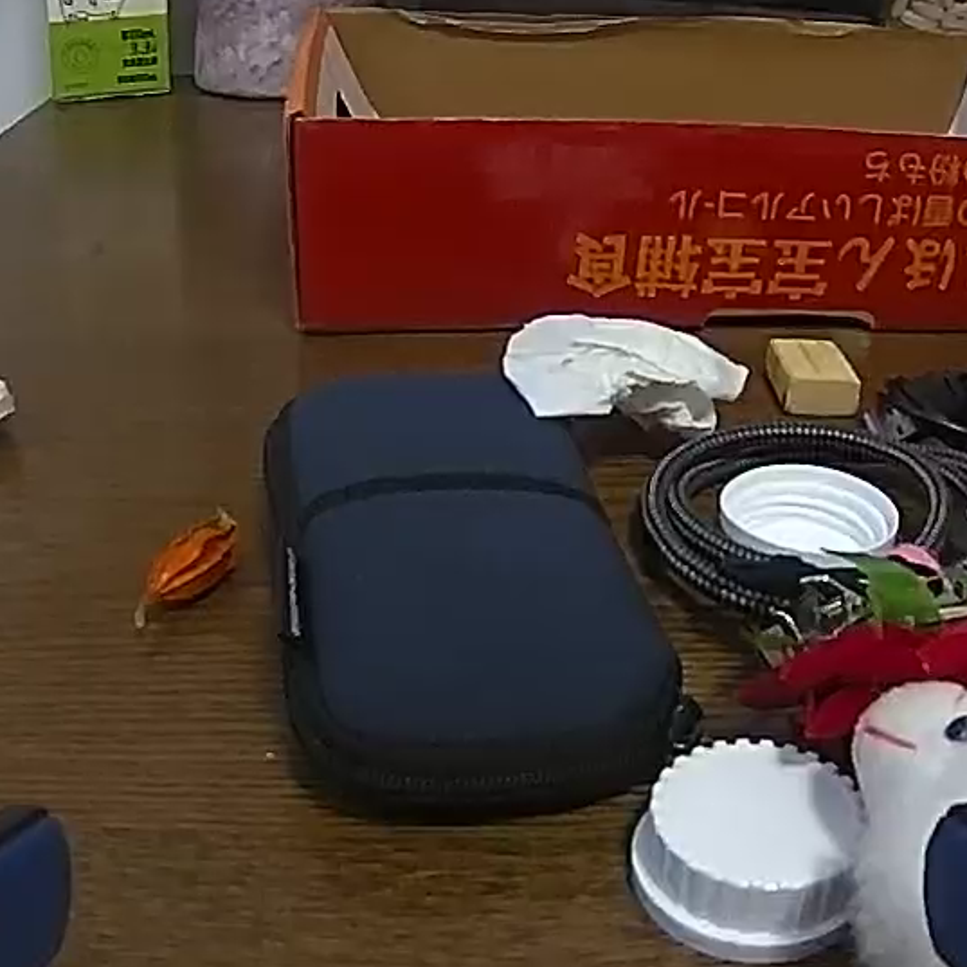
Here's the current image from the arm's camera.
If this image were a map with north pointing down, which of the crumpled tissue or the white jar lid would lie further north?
the white jar lid
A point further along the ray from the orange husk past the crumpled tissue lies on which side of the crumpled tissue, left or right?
right
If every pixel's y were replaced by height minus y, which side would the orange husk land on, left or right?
left
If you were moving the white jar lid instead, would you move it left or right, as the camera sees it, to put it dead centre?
left
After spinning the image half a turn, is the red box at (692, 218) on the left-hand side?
yes
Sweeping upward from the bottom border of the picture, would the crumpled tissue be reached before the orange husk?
no
